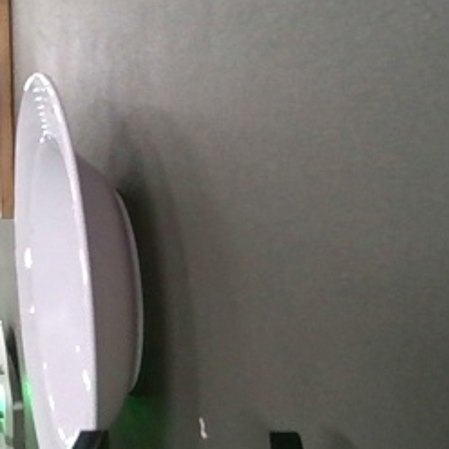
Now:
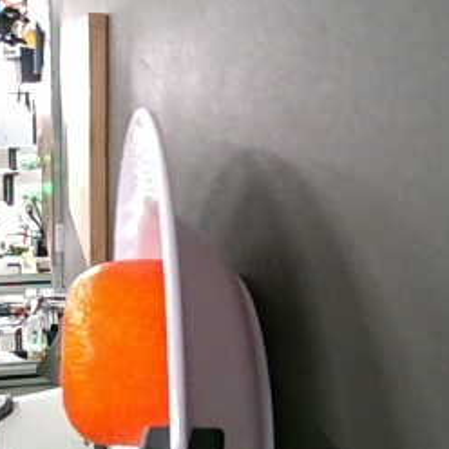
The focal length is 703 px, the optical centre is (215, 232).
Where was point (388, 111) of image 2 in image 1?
[183, 59]
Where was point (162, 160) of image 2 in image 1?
[54, 97]
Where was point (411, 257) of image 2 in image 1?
[194, 141]
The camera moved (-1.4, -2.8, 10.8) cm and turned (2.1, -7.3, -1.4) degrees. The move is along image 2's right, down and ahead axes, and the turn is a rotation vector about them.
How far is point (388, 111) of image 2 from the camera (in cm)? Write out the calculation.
Same point in image 1: (183, 59)
Lens distortion: small
With the camera's turn undone = (183, 59) rotated by (-2.1, 7.3, 1.4) degrees = (277, 86)
Shift in x = 277 - 388 = -111 px
Pixels from centre = 277 - 215 = 62 px
Depth = (focal length * move right - pixels from centre * move ahead) / shift = (703 * (-1.4) - 62 * 10.8) / (-111) = (-984.2 - 669.6) / (-111) = -1653.8 / (-111) = 14.9 cm
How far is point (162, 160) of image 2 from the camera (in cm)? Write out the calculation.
Same point in image 1: (54, 97)
Lens distortion: small
With the camera's turn undone = (54, 97) rotated by (-2.1, 7.3, 1.4) degrees = (150, 123)
Shift in y = 123 - 160 = -37 px
Pixels from centre = 123 - 232 = -109 px
Depth = (focal length * move down - pixels from centre * move ahead) / shift = (703 * (-2.8) - (-109) * 10.8) / (-37) = (-1968.4 - (-1177.2)) / (-37) = -791.2 / (-37) = 21.4 cm
